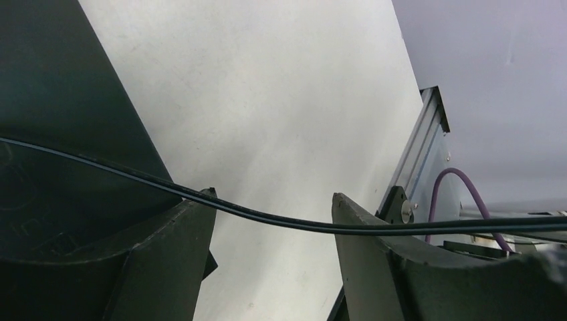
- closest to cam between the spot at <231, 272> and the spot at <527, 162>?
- The spot at <231, 272> is closer to the camera.
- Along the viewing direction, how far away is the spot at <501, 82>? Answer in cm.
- Depth: 40.4 cm.
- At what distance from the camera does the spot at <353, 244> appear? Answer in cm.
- Roughly 10.2 cm.
